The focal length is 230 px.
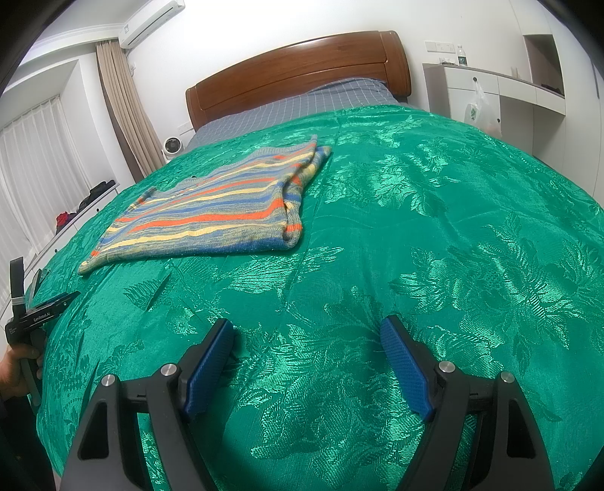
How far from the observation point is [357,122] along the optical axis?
1.561ft

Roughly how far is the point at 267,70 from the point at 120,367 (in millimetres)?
1987

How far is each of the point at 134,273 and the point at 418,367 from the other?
9.26 inches

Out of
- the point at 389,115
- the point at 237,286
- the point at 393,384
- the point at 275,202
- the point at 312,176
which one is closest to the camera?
the point at 393,384

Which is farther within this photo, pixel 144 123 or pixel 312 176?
pixel 144 123

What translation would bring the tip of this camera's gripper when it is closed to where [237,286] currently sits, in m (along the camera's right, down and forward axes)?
(-0.042, -0.020, 0.008)

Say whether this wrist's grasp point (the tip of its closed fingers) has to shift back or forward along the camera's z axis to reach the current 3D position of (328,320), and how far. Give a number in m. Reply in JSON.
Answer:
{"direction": "back", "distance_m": 0.024}

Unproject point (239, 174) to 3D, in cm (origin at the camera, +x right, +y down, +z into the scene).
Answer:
(-9.1, -12.0, 30.6)

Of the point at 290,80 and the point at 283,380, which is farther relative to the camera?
the point at 290,80

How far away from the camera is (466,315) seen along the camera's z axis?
8.7 centimetres

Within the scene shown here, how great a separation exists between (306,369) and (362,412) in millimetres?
29

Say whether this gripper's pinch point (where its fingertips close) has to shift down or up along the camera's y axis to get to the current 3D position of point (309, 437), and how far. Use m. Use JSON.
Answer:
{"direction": "down", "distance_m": 0.029}

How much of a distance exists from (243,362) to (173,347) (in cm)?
4.7

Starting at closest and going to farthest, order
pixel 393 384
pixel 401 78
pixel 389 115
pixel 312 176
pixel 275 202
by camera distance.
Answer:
pixel 393 384, pixel 275 202, pixel 312 176, pixel 389 115, pixel 401 78

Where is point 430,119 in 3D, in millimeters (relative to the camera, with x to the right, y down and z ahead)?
(249, -276, 347)

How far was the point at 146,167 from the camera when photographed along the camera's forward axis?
1.934 metres

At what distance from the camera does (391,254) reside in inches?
5.06

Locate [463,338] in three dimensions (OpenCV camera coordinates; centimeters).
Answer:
(6.9, 3.4, 8.0)

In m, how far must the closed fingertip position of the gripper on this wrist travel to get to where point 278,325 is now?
0.025

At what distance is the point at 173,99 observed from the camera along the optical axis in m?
1.649

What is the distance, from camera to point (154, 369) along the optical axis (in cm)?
9.8

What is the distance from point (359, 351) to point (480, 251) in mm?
94

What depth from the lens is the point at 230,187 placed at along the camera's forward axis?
275mm

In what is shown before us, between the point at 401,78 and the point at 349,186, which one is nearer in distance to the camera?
the point at 349,186

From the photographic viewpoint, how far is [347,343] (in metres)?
0.094

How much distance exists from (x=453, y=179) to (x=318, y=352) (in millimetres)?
196

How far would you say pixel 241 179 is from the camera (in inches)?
11.17
